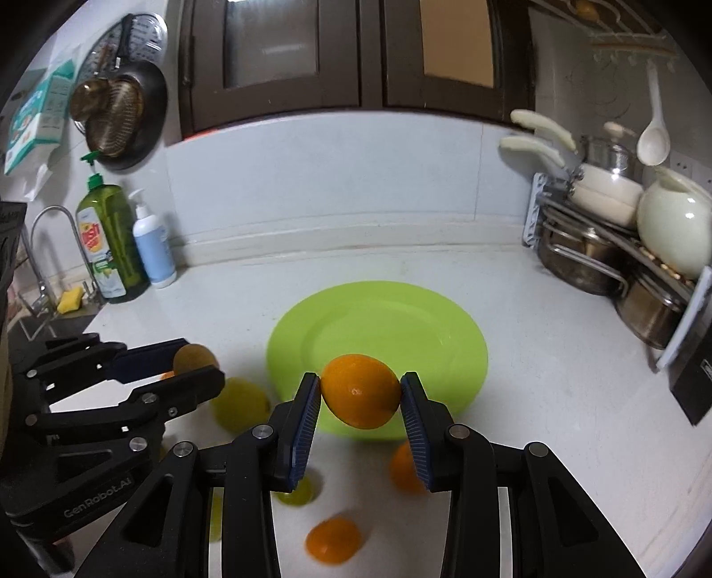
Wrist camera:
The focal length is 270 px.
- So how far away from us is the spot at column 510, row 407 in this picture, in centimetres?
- 21.5 cm.
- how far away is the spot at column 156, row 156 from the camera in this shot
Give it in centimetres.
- The camera is 34.9 cm from the spot at column 156, row 156.
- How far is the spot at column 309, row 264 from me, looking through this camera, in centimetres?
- 45.0 cm.
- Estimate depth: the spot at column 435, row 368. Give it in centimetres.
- 25.2 cm from the camera.
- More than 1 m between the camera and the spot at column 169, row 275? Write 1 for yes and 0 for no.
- 0
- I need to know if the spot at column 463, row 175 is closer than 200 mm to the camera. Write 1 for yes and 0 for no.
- 0
